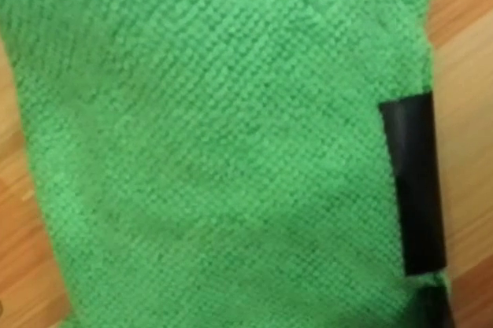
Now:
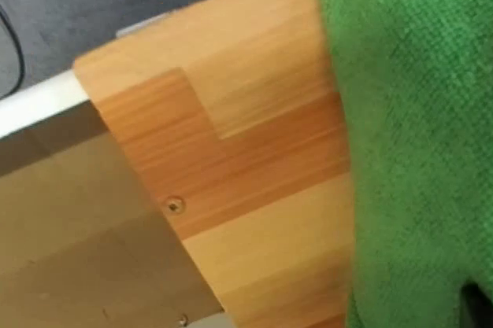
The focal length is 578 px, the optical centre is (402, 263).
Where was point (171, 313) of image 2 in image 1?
out of view
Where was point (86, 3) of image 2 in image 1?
hidden
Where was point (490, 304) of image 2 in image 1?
on the gripper
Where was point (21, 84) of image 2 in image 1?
out of view
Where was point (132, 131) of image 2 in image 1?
out of view
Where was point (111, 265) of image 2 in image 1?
out of view
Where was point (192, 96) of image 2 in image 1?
out of view
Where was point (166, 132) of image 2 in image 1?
out of view
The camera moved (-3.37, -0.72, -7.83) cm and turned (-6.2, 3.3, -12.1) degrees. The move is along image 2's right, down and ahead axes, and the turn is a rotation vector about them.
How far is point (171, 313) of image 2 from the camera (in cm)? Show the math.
Match in image 1: out of view, so can't triangulate
Estimated depth ≈ 36.8 cm
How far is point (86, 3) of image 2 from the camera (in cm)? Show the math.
Match in image 1: hidden, so can't triangulate
Estimated depth ≈ 71.7 cm
